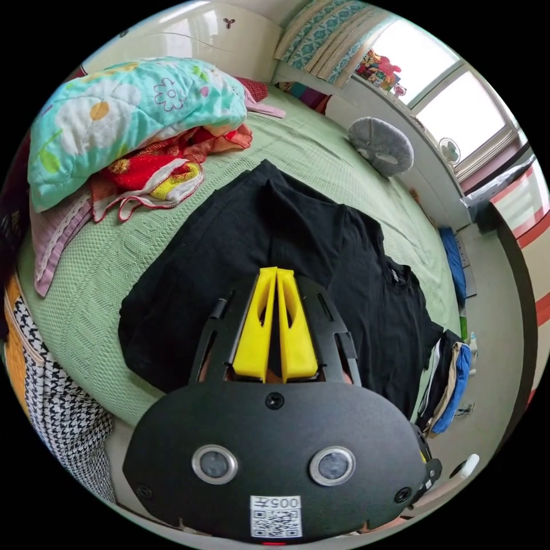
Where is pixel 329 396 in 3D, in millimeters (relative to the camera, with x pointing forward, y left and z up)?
(47, -19, -43)

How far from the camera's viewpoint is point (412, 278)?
46.1cm

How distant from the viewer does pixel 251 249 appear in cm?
21.6

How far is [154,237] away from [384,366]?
0.59 metres

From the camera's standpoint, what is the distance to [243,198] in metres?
0.23

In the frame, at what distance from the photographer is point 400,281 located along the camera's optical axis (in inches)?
16.81

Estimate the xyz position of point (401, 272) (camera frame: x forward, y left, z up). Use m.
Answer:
(0.452, -0.431, 0.019)

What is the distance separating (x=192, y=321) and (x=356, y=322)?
10.27 inches

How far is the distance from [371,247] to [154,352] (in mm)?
473

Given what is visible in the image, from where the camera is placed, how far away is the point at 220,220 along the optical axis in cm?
19.6

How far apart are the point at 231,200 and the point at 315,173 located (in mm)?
392

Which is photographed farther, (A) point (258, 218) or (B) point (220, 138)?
(B) point (220, 138)

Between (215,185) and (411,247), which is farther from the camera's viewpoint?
(411,247)

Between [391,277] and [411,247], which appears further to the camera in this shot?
[411,247]

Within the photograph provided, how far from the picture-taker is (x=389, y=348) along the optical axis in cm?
35.0

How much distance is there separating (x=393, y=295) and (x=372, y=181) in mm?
693

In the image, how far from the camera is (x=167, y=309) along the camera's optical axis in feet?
0.48

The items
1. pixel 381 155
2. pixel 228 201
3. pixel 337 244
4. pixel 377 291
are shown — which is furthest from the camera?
pixel 381 155

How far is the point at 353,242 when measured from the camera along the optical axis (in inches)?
12.45

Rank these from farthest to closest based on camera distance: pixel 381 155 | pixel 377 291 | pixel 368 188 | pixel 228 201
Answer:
pixel 381 155, pixel 368 188, pixel 377 291, pixel 228 201

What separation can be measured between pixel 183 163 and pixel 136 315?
30.2 centimetres

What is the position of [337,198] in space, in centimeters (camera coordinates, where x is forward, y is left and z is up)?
(44.9, -19.3, 25.2)

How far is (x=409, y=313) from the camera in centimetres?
42.5
